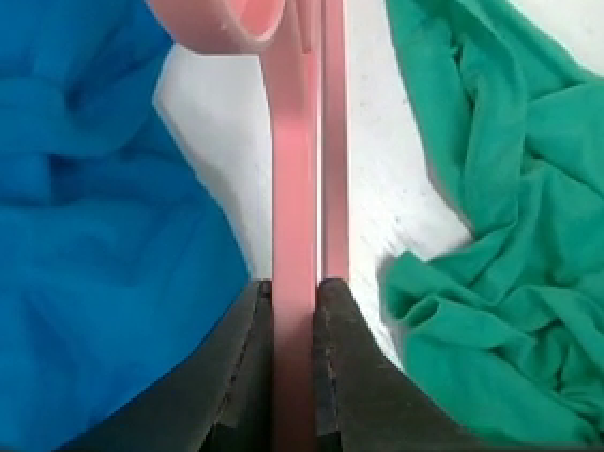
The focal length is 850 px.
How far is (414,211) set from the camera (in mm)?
391

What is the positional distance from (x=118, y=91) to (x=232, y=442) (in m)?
0.267

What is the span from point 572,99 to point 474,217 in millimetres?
75

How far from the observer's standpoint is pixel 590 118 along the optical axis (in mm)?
395

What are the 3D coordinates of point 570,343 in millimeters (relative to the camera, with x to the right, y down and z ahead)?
(118, 52, 370)

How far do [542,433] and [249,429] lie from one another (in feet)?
0.969

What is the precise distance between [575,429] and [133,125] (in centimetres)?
21.9

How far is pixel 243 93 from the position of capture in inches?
15.13

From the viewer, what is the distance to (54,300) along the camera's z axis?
1.035ft

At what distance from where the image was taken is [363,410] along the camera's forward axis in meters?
0.088

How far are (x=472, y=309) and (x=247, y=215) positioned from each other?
0.347 feet

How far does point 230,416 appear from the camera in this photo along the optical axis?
0.088 metres

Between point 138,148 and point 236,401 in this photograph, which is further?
point 138,148

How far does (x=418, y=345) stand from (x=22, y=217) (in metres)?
0.173

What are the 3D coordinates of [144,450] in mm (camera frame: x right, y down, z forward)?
(-14, 20, 78)

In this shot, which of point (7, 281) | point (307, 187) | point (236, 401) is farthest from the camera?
point (7, 281)

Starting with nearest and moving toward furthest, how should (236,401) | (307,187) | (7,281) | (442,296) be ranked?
(236,401) → (307,187) → (7,281) → (442,296)

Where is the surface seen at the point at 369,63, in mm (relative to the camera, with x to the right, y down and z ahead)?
(32, -77, 397)

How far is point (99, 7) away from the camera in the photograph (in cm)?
32.8

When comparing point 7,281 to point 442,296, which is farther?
point 442,296

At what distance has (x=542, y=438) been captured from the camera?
1.161 feet

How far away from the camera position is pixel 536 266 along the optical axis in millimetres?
385
